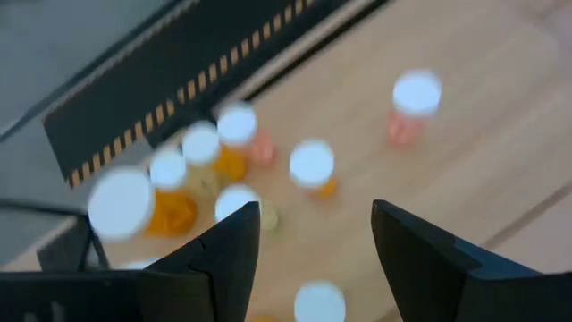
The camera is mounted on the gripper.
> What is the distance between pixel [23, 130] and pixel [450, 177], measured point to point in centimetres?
215 centimeters
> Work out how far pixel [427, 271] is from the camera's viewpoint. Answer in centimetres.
7 centimeters
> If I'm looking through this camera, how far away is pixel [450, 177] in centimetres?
21 centimeters
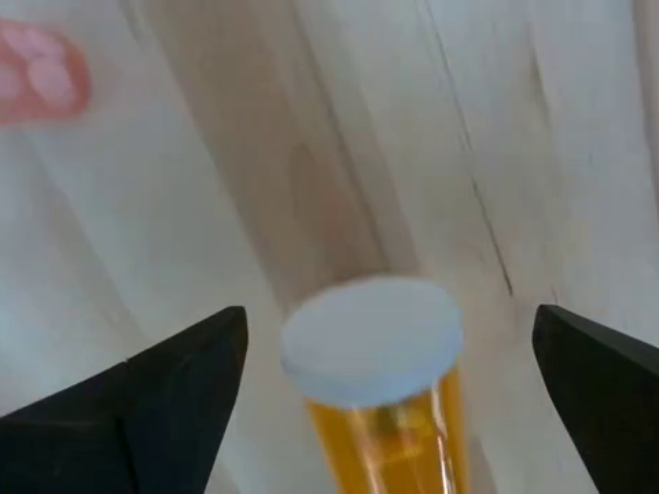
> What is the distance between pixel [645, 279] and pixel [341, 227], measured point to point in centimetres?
9 centimeters
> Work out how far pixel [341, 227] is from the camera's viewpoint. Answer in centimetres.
12 centimeters
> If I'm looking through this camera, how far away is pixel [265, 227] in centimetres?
12 centimeters
